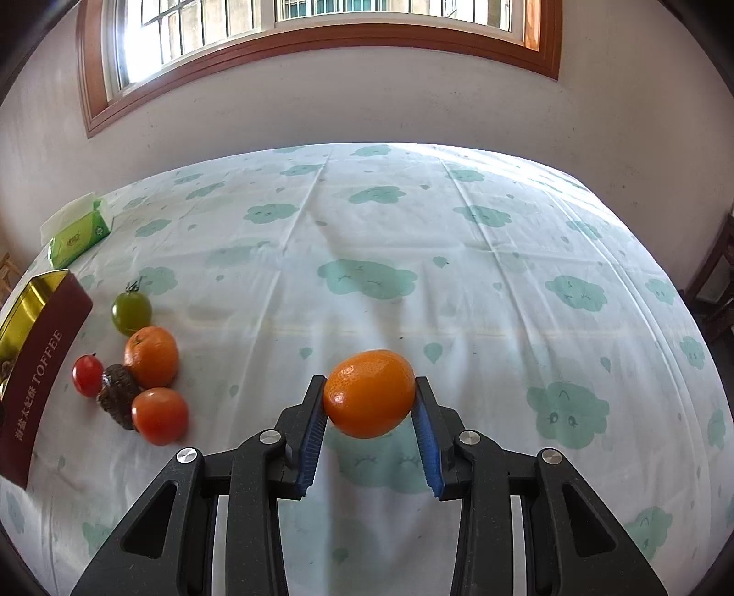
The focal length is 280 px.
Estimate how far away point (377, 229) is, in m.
0.252
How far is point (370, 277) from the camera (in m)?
0.208
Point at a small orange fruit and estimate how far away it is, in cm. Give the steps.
Location: (370, 389)
Endpoints: (323, 394), (414, 394)
Span in pixels = 414 - 323 = 91 px
Actual span ≈ 3.5 cm
Distance from the camera = focal length * actual span / span in pixels = 280 * 3.5 / 91 = 10.8 cm
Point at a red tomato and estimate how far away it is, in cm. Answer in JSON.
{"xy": [159, 411], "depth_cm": 10.9}
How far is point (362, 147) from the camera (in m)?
0.435
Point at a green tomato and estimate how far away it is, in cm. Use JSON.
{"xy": [131, 307], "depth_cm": 15.4}
